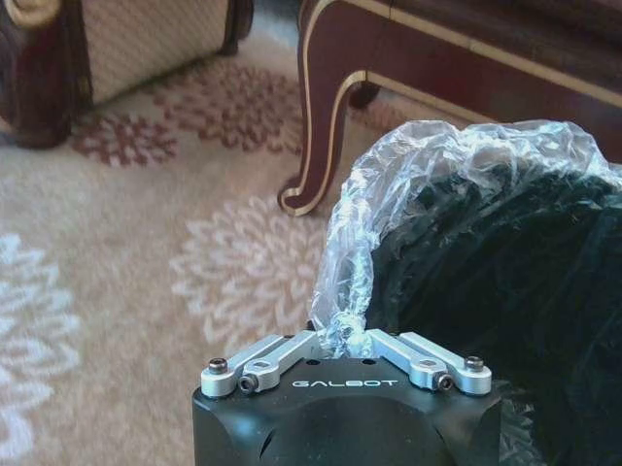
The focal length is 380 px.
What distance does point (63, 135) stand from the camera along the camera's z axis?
76.3 centimetres

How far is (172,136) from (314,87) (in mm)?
426

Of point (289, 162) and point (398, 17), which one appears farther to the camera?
point (289, 162)

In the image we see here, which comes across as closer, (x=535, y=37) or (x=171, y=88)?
(x=535, y=37)

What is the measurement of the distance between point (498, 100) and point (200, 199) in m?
0.557

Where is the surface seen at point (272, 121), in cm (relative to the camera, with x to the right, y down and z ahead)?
(-11.6, -33.8, 110.4)

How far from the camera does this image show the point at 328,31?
1.918 feet

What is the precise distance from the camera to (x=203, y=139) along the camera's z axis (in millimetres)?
933

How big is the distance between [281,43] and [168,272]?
4.604 ft

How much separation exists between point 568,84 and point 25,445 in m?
0.807

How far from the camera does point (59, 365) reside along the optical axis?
1.538 feet

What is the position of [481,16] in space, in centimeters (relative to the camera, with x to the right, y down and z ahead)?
(22.9, -30.2, 51.6)

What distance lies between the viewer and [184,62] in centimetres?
112.2

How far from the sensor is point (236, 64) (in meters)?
1.343

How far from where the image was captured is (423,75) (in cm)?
58.4

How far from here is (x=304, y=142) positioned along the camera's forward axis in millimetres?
713

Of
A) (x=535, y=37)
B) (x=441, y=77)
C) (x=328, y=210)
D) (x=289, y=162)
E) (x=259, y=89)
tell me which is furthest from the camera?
(x=259, y=89)
